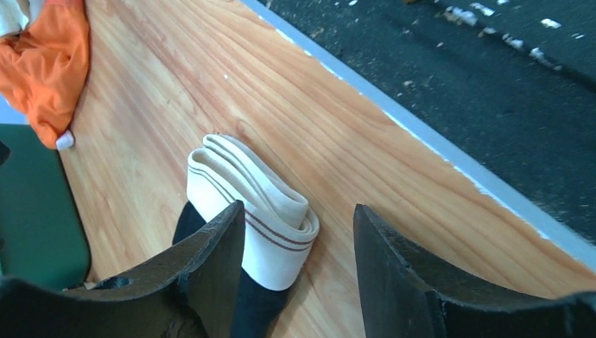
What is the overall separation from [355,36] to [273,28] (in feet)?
0.129

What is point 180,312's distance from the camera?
6.7cm

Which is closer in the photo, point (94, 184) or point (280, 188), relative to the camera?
point (280, 188)

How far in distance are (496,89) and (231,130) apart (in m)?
0.134

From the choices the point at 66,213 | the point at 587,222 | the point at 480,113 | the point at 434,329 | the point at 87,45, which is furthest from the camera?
the point at 66,213

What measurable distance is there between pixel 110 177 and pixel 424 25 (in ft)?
1.059

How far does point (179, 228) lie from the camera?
0.707ft

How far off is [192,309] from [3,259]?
1.346 feet

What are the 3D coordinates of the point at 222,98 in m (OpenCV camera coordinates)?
(-0.043, -0.040, 0.213)

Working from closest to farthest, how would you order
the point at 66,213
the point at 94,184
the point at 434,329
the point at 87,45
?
the point at 434,329
the point at 87,45
the point at 94,184
the point at 66,213

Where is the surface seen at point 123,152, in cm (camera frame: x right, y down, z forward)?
(-15.3, -1.5, 33.0)

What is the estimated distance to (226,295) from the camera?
0.107 metres

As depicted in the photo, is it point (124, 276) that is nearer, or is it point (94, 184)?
point (124, 276)

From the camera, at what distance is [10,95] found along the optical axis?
40.3cm

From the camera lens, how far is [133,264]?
344 mm

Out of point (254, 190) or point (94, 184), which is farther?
point (94, 184)

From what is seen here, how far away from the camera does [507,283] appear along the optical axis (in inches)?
4.54

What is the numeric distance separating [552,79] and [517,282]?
0.065 m

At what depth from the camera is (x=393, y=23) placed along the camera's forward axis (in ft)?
0.509

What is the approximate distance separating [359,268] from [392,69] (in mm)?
84

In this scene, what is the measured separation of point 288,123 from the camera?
6.97 inches

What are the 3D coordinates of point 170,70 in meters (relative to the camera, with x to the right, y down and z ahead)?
(-0.086, -0.067, 0.253)

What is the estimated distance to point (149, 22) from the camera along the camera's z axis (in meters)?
0.267
